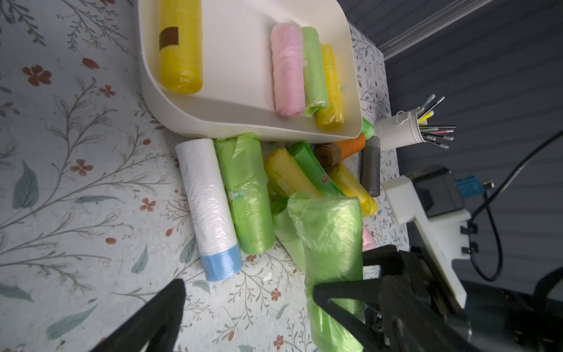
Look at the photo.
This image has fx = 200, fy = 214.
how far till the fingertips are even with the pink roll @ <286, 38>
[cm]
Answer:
31.0 centimetres
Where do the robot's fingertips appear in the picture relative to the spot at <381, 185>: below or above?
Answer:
Below
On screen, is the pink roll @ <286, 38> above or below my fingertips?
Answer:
Above
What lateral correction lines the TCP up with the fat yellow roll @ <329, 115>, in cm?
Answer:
Right 9.4 centimetres
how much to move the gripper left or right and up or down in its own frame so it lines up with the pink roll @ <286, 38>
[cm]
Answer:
Right 0.9 centimetres / up 12.9 centimetres
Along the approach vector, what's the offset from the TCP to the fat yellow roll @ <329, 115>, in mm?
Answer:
330 millimetres
